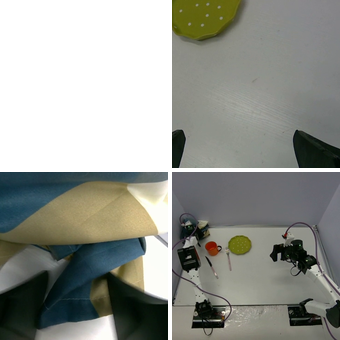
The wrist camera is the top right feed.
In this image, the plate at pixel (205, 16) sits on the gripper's left.
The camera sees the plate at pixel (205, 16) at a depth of 424 mm.
